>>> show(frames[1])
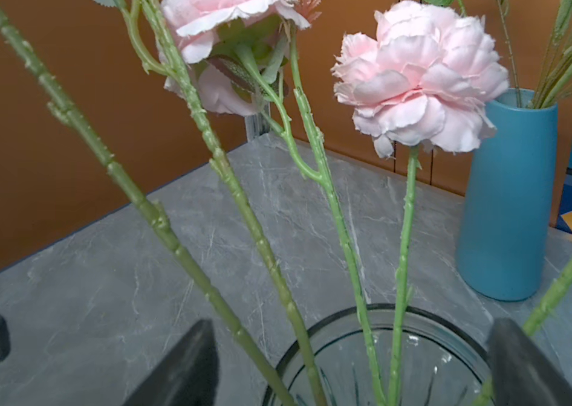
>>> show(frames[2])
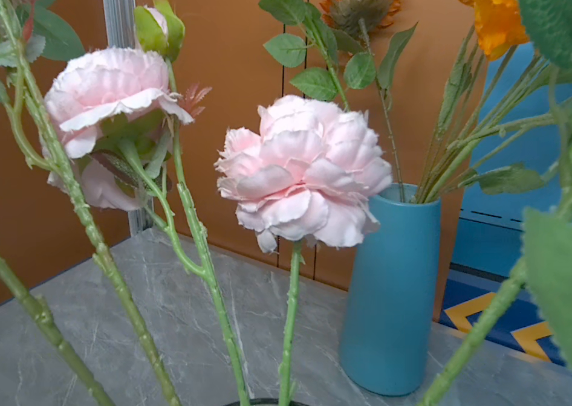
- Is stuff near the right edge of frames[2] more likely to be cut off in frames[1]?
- Yes.
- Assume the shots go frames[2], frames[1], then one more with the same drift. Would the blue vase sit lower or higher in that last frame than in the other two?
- Higher.
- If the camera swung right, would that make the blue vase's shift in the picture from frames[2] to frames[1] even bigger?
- No.
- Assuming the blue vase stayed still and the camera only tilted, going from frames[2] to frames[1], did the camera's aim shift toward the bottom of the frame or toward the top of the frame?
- Toward the bottom of the frame.
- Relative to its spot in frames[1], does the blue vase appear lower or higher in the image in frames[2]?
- Lower.
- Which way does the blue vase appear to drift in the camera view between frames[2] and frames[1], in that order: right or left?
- Right.
